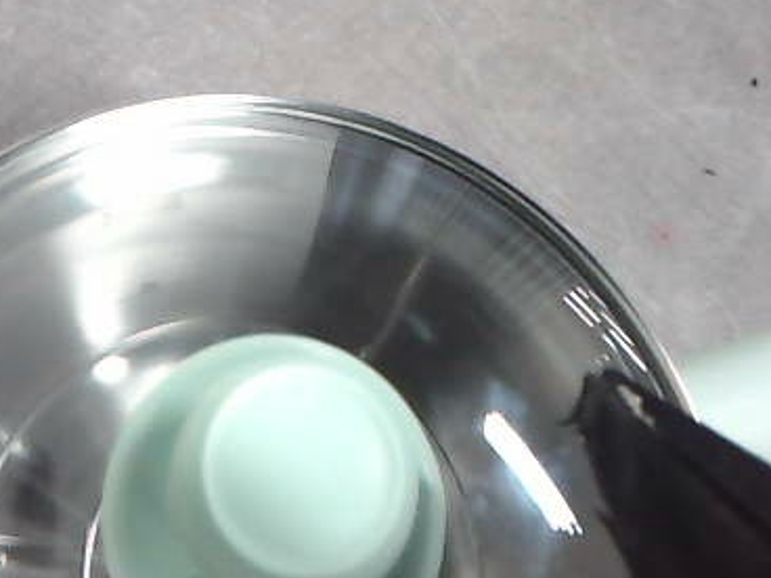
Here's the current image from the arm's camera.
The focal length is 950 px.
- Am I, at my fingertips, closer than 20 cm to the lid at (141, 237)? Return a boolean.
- True
